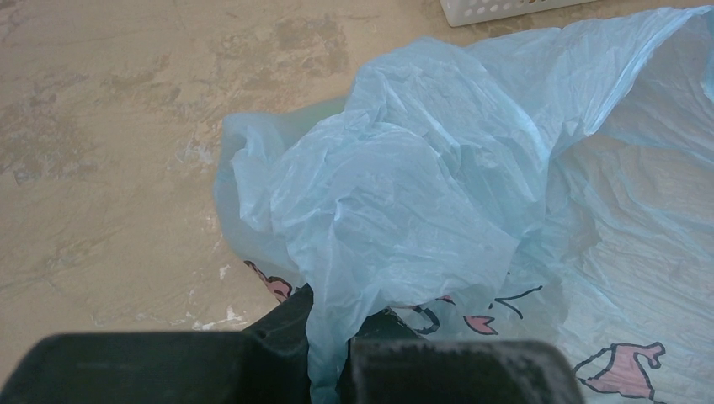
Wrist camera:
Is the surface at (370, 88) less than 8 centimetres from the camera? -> nope
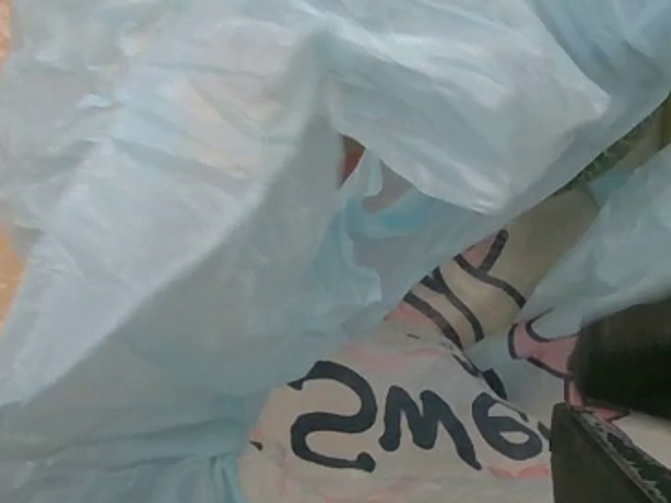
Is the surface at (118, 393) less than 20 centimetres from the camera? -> yep
